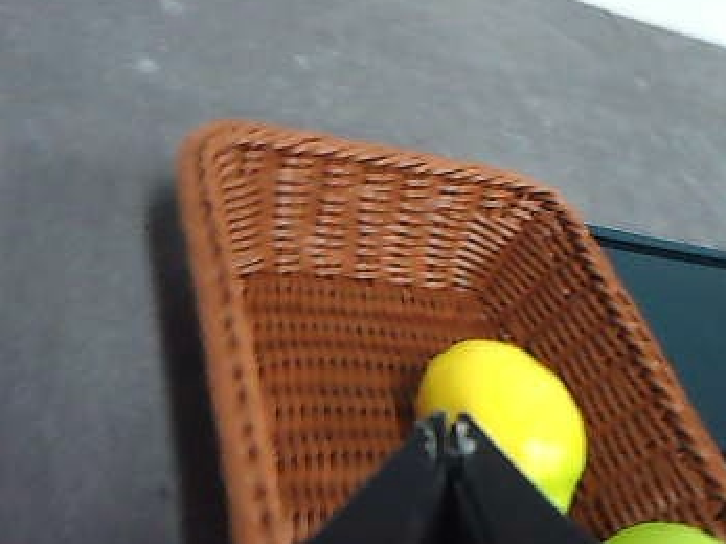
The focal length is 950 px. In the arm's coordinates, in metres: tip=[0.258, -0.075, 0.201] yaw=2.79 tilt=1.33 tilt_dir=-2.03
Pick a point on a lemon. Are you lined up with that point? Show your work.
Lemon: at (498, 409)
Spot straight below the gripper: below the image
Error right in the image ≈ 0.073 m
Error up in the image ≈ 0.148 m
Image right, in the arm's axes = (cos(yaw), sin(yaw)) = (cos(2.79), sin(2.79)) = (-0.939, 0.344)
Image up, in the arm's axes = (-sin(yaw), cos(yaw)) = (-0.344, -0.939)
Move = error right × image right + error up × image up = 0.073 × (-0.939, 0.344) + 0.148 × (-0.344, -0.939) = (-0.119, -0.114) m
Target = tip + move = (0.258, -0.075) + (-0.119, -0.114) = (0.139, -0.189) m
Distance to move = √((-0.119)² + (-0.114)²) = 0.165 m
Lined up (within 0.02 m)? 0.165 ≥ 0.02, so no
